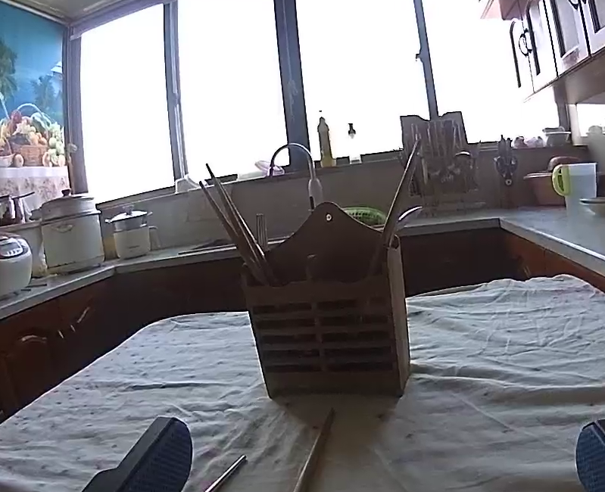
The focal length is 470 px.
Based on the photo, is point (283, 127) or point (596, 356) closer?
point (596, 356)

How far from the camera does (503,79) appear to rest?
2028mm

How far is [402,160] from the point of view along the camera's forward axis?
1.816m

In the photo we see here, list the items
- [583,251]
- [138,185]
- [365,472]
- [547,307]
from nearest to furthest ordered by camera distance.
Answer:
[365,472], [547,307], [583,251], [138,185]

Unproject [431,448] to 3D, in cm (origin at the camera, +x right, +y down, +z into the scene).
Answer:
(9.3, 15.0, 31.4)

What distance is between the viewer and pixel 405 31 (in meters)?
2.109

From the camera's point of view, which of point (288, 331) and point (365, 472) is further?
point (288, 331)

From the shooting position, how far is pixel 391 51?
2134mm

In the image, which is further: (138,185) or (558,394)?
(138,185)

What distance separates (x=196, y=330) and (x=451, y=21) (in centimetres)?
200.9

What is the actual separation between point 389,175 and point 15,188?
1804 mm

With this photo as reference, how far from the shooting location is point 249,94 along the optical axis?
230.3 centimetres

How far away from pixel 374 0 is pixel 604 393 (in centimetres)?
226.9

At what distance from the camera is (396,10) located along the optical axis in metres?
2.105

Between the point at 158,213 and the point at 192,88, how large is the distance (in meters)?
0.686

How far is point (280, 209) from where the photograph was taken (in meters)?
2.087

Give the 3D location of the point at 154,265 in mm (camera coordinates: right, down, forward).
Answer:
(-556, 64, 1682)

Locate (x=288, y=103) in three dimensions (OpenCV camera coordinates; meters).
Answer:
(-0.082, -0.705, 2.246)

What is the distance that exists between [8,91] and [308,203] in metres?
1.659

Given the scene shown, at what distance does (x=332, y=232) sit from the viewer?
48.3 centimetres

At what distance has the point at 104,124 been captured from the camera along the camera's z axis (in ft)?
8.128

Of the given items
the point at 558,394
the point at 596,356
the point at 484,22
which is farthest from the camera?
the point at 484,22

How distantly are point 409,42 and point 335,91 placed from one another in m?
0.441
